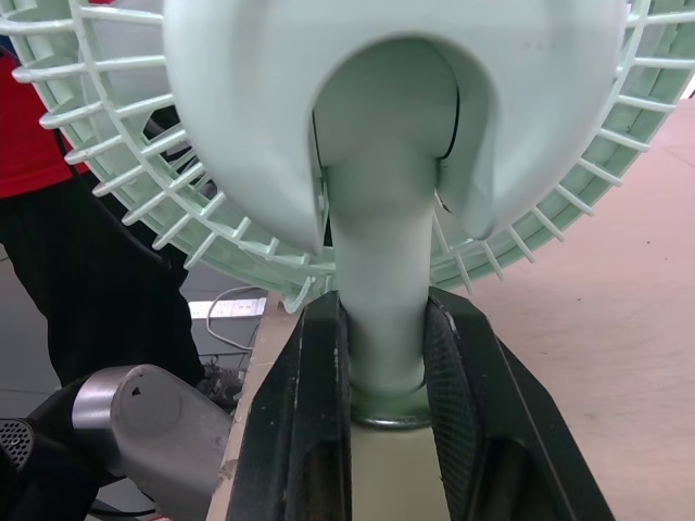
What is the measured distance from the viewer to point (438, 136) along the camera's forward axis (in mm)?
63

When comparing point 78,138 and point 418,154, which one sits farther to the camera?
point 78,138

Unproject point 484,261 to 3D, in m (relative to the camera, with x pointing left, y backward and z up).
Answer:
(-0.034, -0.104, 0.001)

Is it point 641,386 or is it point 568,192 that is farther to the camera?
point 641,386

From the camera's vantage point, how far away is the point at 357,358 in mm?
91

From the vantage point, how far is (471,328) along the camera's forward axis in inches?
2.81

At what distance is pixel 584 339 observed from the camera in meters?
0.234

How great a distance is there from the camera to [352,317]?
0.084 meters

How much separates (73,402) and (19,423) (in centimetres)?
4.5

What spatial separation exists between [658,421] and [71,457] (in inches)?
14.20

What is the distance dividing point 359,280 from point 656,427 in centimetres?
19.1

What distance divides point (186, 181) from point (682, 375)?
24.8cm

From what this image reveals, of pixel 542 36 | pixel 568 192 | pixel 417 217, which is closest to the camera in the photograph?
pixel 542 36

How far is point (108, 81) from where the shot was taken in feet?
0.259

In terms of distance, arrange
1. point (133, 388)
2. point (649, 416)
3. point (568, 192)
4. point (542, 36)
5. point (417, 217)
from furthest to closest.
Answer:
point (133, 388) > point (649, 416) > point (568, 192) > point (417, 217) > point (542, 36)

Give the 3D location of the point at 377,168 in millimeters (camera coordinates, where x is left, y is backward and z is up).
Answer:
(-5, -65, 15)

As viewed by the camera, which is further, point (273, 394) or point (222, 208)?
point (222, 208)

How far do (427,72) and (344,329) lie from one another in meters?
0.045

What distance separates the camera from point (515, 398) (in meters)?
0.062

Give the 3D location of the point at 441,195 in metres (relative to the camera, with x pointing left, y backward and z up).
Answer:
(-0.016, -0.070, 0.011)

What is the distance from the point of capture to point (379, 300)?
0.079 meters

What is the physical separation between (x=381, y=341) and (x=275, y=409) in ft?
0.098

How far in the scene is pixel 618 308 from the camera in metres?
0.252
